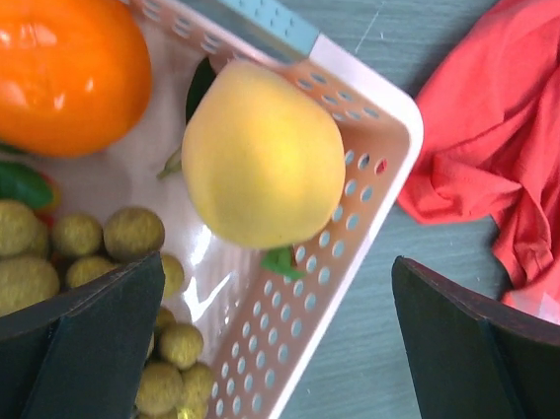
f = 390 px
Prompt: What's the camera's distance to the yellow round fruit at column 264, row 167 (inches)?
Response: 6.1

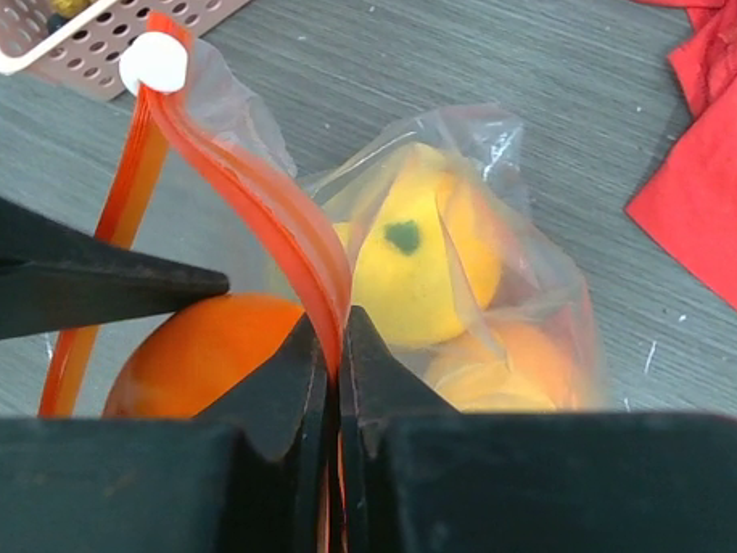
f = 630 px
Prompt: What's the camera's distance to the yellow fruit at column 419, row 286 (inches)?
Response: 10.7

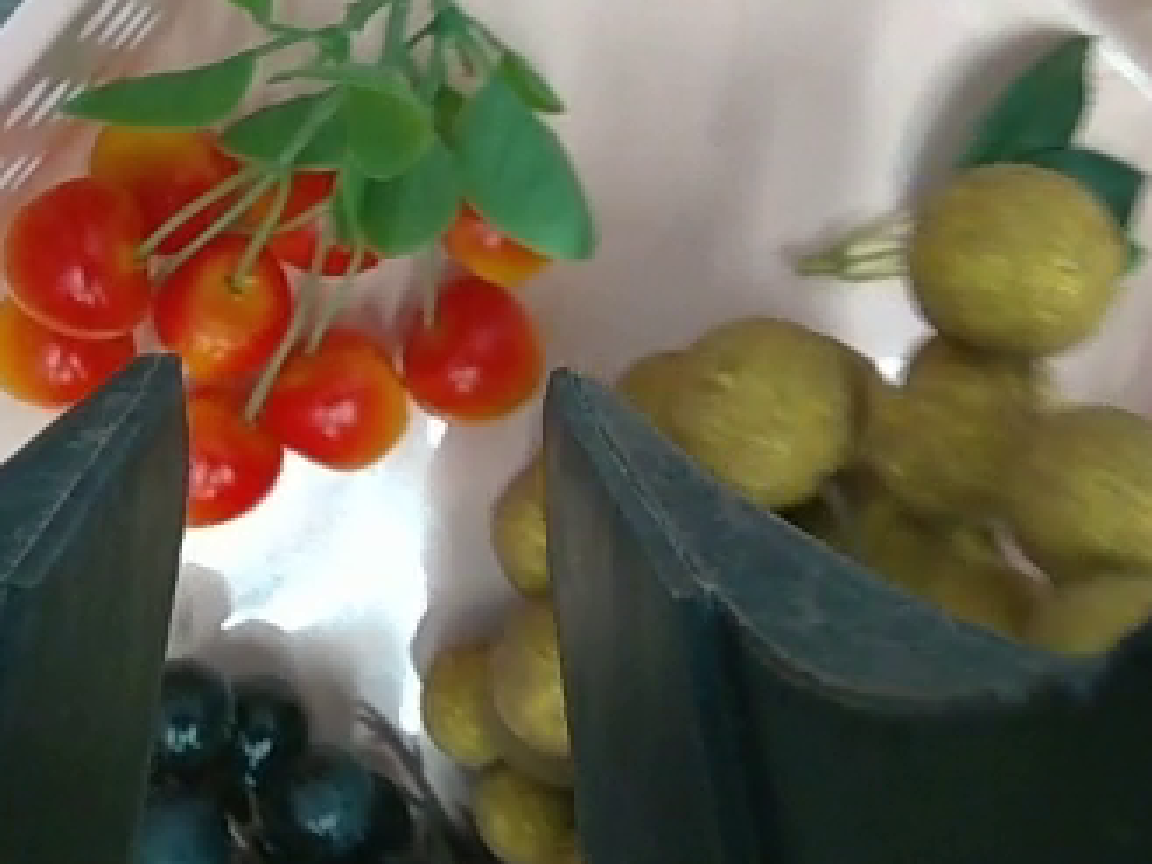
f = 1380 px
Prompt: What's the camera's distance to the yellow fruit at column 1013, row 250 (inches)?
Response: 6.8

